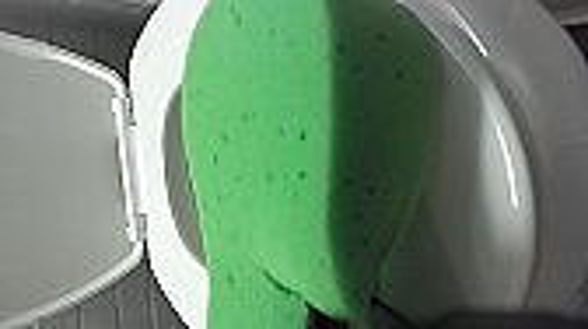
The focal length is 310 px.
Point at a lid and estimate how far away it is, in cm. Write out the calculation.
Position in the image: (71, 222)
Edges: (71, 54), (71, 302)
Apparent size = 302 - 54 = 248 px
Real size ≈ 32.9 cm
Depth = focal length · real size / apparent size = 310 · 32.9 / 248 = 41.1 cm
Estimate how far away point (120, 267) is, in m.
0.432
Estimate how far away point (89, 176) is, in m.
0.418
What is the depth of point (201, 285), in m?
0.338
